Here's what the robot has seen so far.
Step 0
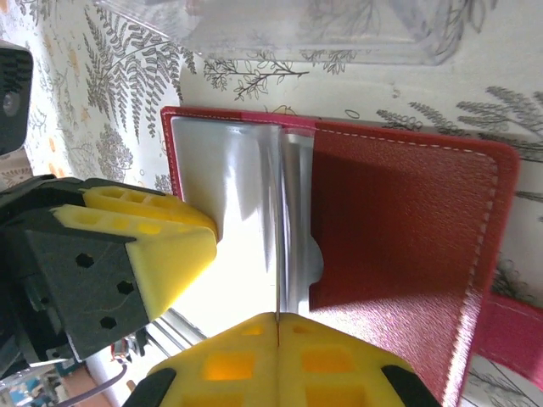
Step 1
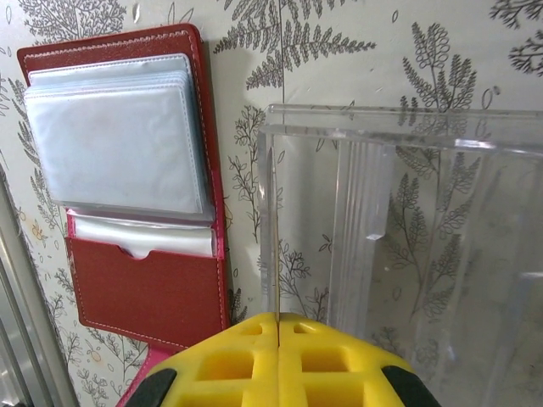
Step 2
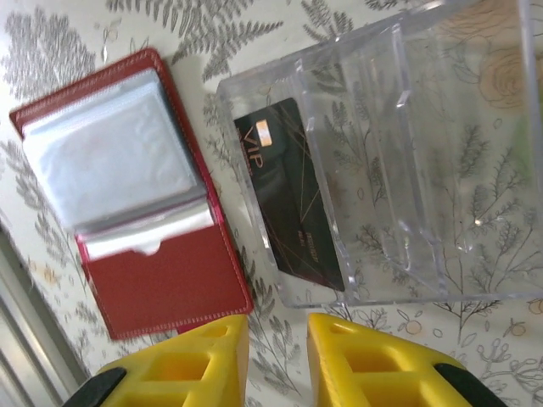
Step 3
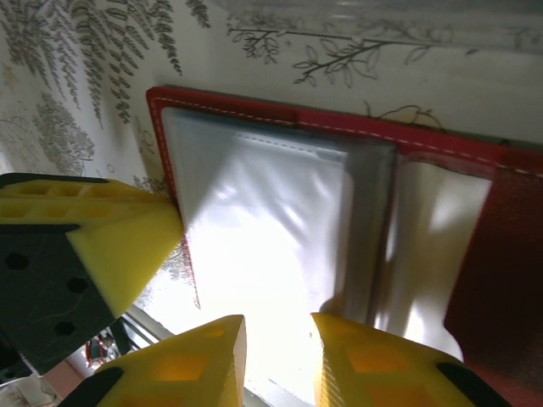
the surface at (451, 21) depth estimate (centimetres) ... 5.6
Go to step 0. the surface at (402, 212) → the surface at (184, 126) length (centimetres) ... 10.6
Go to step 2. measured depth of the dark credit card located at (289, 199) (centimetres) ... 15.1
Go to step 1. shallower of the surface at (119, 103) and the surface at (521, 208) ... surface at (521, 208)
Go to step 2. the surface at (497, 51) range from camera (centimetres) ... 14.8
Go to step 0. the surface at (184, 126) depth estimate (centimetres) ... 15.5
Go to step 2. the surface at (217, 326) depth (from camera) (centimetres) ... 8.2
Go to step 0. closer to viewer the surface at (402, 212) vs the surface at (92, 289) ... surface at (402, 212)
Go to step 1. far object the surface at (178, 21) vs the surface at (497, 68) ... surface at (178, 21)
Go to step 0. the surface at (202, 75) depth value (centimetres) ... 15.2
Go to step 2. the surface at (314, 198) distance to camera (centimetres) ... 14.3
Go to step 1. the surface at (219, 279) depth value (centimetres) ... 15.9
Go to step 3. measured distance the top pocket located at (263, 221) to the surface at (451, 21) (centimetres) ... 5.8
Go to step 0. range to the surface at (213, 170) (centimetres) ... 15.1
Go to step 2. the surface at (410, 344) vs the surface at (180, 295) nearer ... surface at (410, 344)
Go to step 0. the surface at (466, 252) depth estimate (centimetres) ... 8.9
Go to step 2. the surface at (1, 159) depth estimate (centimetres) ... 21.2
